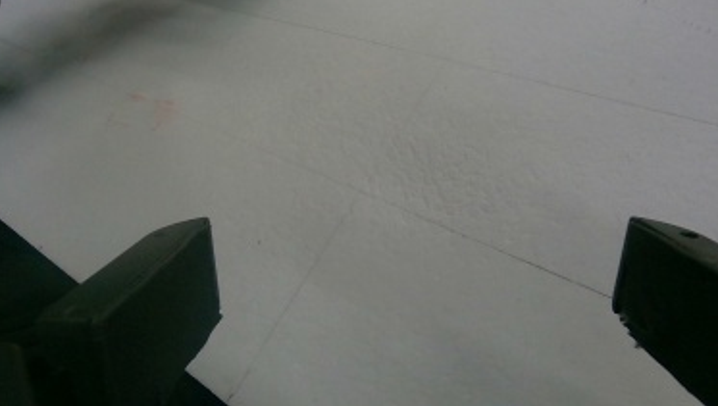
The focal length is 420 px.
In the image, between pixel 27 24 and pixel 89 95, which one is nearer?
pixel 89 95

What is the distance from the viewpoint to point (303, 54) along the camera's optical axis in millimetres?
264

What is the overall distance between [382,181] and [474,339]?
0.085 meters

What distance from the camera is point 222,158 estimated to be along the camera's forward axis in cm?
23.9

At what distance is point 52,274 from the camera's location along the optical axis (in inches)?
9.00

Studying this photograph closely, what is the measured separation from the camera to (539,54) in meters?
0.217

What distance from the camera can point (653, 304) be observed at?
81 mm

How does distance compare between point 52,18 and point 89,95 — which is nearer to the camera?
point 89,95

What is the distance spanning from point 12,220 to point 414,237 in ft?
0.802

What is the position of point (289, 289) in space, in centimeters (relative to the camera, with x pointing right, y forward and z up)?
(-3.1, 19.0, -3.9)

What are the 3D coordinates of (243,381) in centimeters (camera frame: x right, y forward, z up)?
(-4.8, 17.7, -7.5)

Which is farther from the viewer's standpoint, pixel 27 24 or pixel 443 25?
pixel 27 24

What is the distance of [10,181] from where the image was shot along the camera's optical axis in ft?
0.908

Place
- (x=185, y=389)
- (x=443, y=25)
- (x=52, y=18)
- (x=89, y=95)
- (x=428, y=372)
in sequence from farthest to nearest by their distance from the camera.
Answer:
(x=52, y=18) > (x=89, y=95) > (x=443, y=25) > (x=185, y=389) > (x=428, y=372)

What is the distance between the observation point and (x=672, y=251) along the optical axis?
75mm

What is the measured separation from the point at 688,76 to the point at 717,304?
0.570 feet

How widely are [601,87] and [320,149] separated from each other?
0.144 meters

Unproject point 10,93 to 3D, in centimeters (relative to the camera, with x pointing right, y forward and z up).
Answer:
(-26.2, 32.6, 8.3)

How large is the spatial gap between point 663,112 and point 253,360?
214 mm

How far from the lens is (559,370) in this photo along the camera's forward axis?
14.8cm

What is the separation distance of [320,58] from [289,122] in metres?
0.049

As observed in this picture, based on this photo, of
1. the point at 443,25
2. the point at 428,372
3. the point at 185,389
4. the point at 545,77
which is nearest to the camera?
the point at 428,372

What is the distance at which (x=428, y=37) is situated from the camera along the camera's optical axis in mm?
244
